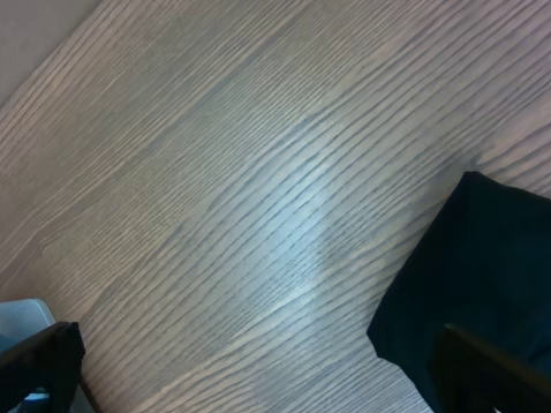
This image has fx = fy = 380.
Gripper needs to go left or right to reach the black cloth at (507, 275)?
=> To bring the tool in line with the black cloth at (507, 275), nudge it right.
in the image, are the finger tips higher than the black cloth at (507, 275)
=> No.
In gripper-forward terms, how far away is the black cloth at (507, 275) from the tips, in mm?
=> The approach depth from the fingertips to the black cloth at (507, 275) is about 161 mm.
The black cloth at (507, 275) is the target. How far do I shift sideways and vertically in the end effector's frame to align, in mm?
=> To center the black cloth at (507, 275) on the tool axis, the gripper moves 188 mm to the right and 91 mm down.
